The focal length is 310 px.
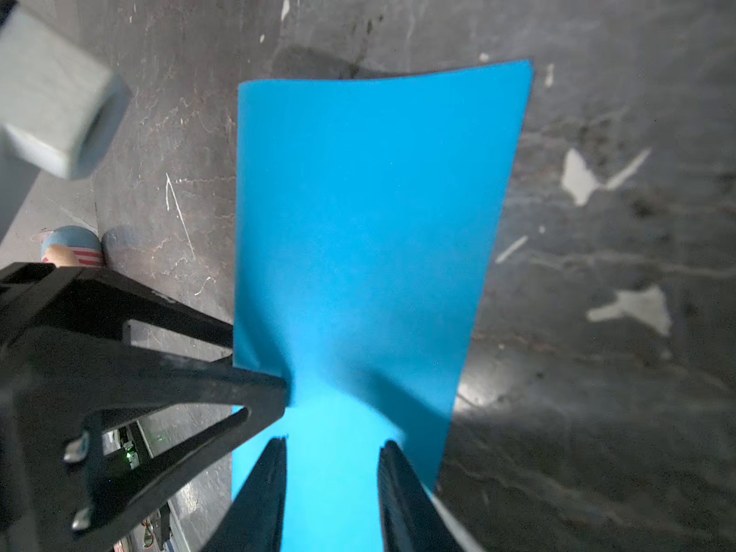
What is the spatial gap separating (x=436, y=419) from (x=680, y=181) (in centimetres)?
6.9

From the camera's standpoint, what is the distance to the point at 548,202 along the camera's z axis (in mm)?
68

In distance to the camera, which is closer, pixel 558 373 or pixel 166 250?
pixel 558 373

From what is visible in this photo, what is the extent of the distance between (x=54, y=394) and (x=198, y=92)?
0.157 meters

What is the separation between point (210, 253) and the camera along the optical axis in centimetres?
17.6

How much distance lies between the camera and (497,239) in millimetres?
75

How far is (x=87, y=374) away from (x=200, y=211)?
13.0 centimetres

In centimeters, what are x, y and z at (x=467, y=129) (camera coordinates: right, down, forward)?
(2.2, -3.2, 7.5)

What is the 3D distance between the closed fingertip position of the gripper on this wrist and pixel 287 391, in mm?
34

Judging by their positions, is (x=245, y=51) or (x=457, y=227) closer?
(x=457, y=227)

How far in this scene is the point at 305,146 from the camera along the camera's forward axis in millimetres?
99

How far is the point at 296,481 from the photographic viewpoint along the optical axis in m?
0.127

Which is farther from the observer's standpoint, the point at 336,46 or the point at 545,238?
the point at 336,46

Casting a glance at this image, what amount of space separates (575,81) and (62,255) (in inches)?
21.47

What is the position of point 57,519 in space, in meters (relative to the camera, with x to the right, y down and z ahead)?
(-0.078, 0.058, 0.069)

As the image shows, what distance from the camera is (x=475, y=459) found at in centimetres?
8.5

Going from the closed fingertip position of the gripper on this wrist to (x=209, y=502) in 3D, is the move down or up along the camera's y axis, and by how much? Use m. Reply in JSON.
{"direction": "down", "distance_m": 0.117}

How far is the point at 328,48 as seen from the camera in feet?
0.326

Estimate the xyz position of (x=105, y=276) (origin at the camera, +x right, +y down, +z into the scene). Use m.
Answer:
(-0.108, 0.000, 0.115)

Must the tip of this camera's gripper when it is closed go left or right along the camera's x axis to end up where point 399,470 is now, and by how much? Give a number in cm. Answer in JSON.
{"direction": "right", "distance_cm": 2.0}

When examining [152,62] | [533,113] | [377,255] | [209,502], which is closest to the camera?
[533,113]

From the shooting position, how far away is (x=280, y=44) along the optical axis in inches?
4.47

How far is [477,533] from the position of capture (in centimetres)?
8.7

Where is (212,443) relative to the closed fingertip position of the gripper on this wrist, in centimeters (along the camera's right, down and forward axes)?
(-4.2, 0.3, 0.8)

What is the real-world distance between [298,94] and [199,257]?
132mm

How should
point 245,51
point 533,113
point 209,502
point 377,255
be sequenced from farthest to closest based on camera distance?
point 209,502, point 245,51, point 377,255, point 533,113

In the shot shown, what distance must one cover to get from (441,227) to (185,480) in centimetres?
11.1
